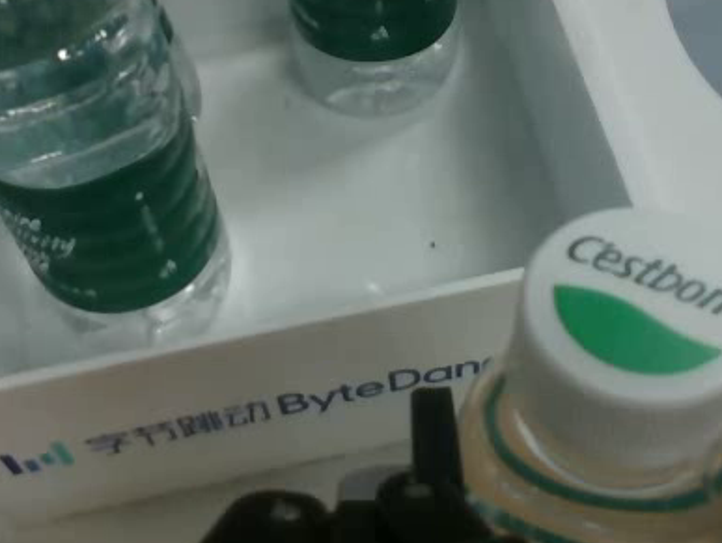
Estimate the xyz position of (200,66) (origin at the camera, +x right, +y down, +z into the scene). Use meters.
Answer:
(-0.064, -0.082, 0.452)

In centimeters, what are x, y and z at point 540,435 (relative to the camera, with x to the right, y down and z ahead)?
(2.4, 2.2, 15.2)

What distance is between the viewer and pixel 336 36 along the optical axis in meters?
0.388

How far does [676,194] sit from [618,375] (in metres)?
0.179

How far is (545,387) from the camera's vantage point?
145 mm

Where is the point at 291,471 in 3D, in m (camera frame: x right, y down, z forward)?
(-0.021, 0.062, 0.352)

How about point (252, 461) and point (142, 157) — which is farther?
point (252, 461)

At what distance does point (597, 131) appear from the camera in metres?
0.326

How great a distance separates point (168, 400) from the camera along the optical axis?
308mm

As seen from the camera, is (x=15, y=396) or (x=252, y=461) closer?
(x=15, y=396)

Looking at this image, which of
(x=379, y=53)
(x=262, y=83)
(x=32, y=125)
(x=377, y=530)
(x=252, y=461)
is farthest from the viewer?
(x=262, y=83)

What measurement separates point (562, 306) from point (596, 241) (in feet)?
0.042

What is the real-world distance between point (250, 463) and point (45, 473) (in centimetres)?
5.9

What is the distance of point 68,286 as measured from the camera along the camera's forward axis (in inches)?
13.38

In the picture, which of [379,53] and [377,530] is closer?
[377,530]

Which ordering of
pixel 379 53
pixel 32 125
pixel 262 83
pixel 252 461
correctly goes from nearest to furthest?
pixel 32 125 < pixel 252 461 < pixel 379 53 < pixel 262 83

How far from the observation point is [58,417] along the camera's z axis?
0.305m

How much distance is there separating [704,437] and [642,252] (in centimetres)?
2.6

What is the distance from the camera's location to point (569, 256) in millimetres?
153

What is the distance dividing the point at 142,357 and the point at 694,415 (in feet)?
0.588

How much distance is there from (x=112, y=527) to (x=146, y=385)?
7.1 cm

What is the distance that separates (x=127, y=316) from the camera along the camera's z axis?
1.157 ft

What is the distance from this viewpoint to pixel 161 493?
0.352m
